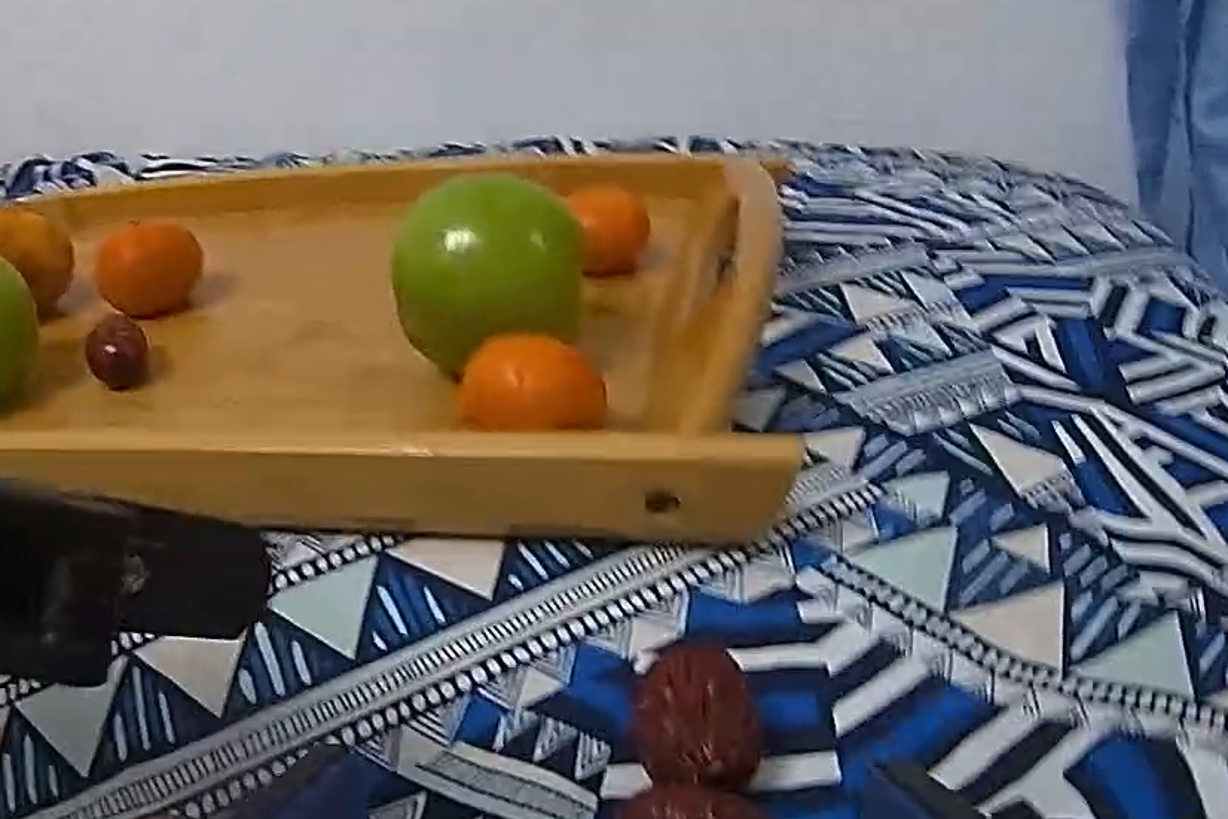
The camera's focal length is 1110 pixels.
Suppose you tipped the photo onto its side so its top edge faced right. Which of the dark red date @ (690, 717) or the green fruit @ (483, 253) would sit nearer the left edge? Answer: the dark red date
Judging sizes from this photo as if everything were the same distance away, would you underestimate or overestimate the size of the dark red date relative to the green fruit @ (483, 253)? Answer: overestimate
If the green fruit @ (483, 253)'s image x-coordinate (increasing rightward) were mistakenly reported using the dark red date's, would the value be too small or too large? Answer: too large
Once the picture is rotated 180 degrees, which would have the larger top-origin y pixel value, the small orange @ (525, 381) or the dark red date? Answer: the small orange
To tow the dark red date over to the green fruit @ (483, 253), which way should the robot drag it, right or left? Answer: left
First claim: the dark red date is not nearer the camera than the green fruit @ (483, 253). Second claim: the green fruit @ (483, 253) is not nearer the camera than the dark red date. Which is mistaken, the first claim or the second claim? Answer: the first claim
